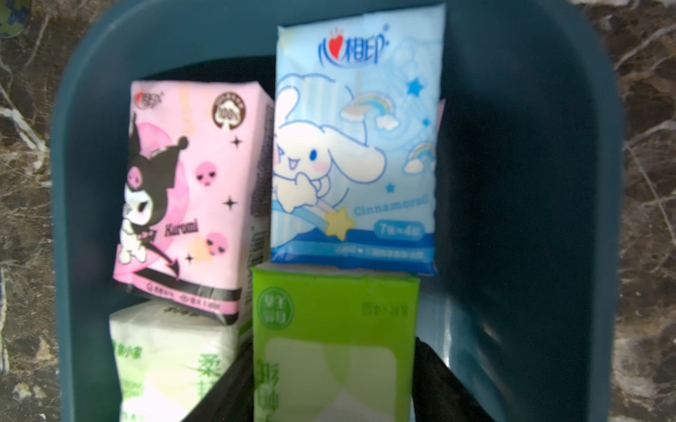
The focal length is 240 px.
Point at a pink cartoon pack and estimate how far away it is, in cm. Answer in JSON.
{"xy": [195, 210], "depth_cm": 7.8}
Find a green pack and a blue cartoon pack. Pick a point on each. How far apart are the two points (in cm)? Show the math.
Green pack: pixel (334, 321), depth: about 7.1 cm
Blue cartoon pack: pixel (360, 68), depth: about 7.2 cm
Gap in the image plane: about 7.2 cm
Depth gap = 7.2 - 7.1 = 0.1 cm
Straight-line distance = sqrt(gap in the image plane^2 + depth gap^2) = sqrt(7.2^2 + 0.1^2) = 7.2 cm
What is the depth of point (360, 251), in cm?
7.3
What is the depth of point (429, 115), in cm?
6.8
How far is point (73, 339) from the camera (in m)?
0.082
